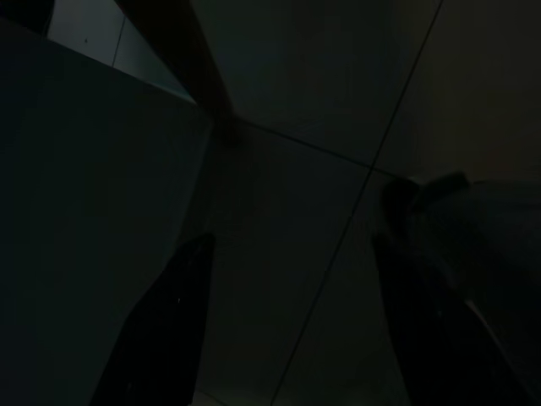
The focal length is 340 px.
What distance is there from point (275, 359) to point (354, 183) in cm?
37.3

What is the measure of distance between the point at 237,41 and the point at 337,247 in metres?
0.41

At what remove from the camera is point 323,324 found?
63.4 cm

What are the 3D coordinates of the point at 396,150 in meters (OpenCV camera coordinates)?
(0.215, -0.090, 0.573)

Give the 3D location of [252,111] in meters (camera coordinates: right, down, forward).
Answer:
(-0.032, -0.168, 0.611)

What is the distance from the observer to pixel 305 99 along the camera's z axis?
0.59 metres

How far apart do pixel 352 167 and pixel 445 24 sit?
26.7cm

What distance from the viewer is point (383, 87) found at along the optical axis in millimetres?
565

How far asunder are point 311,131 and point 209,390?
56.2 centimetres

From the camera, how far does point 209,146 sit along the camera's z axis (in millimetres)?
620

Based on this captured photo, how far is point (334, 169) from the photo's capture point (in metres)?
0.60

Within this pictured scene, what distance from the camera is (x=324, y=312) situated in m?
0.63

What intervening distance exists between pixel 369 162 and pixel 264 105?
21.2cm

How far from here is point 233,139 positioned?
61.9 centimetres

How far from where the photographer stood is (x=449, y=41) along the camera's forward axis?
0.54 m

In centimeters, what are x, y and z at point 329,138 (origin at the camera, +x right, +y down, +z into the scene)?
(10.3, -11.5, 59.2)

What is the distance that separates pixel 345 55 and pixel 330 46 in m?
0.03

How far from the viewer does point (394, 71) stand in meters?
0.56
